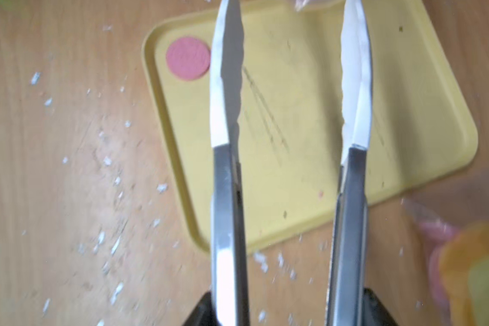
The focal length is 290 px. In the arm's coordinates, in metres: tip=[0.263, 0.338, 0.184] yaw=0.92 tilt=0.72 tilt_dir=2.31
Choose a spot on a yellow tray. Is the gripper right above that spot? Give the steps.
Yellow tray: pixel (421, 110)
Spot straight below the gripper: (251, 250)
Gap right in the image ≈ 0.179 m
Gap up in the image ≈ 0.134 m
Image right, in the arm's axes = (cos(yaw), sin(yaw)) = (cos(0.92), sin(0.92)) = (0.606, 0.796)
Image up, in the arm's axes = (-sin(yaw), cos(yaw)) = (-0.796, 0.606)
Move = gap right · image right + gap up · image up = 0.179 · (0.606, 0.796) + 0.134 · (-0.796, 0.606) = (0.002, 0.224) m
Goal = tip + move = (0.263, 0.338) + (0.002, 0.224) = (0.265, 0.562) m
Length of the move = √(0.002² + 0.224²) = 0.224 m
Lined up (within 0.02 m)? 0.224 ≥ 0.02, so no
